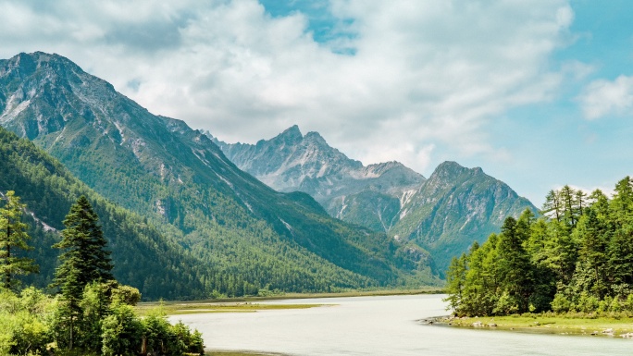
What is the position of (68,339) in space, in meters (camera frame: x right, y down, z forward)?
(-26.61, 17.41, 54.22)

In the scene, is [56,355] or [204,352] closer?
[56,355]

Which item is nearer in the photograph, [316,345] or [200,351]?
[200,351]

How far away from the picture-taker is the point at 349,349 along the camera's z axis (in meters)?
68.8

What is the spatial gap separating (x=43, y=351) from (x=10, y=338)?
16.1 feet

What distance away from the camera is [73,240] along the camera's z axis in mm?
62062

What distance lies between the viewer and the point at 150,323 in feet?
188

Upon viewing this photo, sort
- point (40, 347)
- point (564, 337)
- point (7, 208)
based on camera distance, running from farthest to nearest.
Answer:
point (564, 337), point (7, 208), point (40, 347)

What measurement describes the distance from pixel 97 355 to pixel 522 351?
48.8 m

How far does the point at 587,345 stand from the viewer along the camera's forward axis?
65562 millimetres

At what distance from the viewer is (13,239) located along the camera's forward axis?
59938mm

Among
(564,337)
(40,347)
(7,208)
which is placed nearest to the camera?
(40,347)

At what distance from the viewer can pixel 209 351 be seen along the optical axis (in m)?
68.1

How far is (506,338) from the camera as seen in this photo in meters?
75.6

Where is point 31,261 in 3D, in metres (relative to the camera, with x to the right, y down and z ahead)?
(-34.80, 10.15, 61.50)

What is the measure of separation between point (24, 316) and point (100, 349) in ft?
27.1

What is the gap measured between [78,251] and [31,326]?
13.7 metres

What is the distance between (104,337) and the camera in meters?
53.6

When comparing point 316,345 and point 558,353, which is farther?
point 316,345

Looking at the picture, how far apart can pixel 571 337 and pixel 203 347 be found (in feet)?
177

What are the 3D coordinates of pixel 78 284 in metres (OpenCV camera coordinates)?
(-27.28, 12.18, 57.75)

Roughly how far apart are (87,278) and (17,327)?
1363 cm

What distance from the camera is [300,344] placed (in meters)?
76.7
